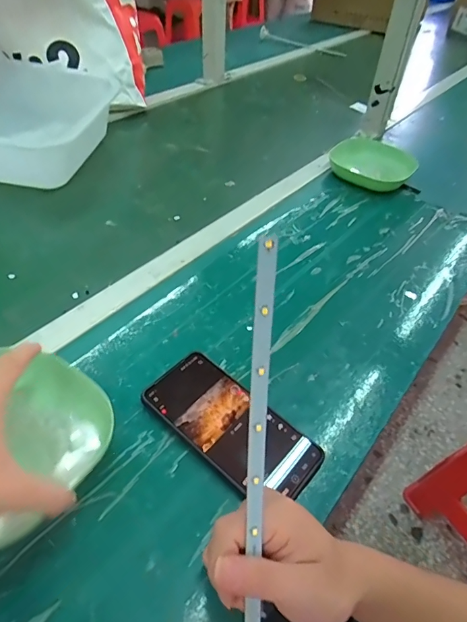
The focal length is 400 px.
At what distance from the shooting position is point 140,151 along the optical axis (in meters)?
0.80

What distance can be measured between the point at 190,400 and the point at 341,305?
229mm

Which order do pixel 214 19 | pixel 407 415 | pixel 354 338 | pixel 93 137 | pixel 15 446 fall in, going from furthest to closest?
1. pixel 407 415
2. pixel 214 19
3. pixel 93 137
4. pixel 354 338
5. pixel 15 446

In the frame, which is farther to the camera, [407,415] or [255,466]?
[407,415]

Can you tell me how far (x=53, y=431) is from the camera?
0.33 metres

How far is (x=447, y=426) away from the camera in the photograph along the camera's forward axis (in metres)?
1.27

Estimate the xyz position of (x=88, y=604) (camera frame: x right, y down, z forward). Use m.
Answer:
(-0.100, 0.204, 0.280)

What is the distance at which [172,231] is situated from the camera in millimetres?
598

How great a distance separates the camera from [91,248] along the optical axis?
569mm

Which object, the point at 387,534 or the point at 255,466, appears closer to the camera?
the point at 255,466

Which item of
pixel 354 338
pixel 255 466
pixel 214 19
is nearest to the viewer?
pixel 255 466

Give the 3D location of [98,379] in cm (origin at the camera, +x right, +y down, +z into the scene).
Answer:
(-13.4, 6.8, 40.4)

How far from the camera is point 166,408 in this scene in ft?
1.22

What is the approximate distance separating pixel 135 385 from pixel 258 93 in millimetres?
914

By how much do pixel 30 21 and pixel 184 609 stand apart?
3.087 feet

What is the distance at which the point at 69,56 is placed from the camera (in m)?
0.80

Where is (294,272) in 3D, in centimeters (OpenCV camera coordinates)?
(8.1, -5.1, 53.1)

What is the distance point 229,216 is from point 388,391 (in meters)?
0.35

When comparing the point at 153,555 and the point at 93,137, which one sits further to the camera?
the point at 93,137

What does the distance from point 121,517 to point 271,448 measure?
13.5 centimetres

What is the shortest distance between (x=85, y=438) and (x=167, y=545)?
104 mm

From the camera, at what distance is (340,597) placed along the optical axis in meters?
0.24

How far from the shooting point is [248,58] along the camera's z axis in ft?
5.15
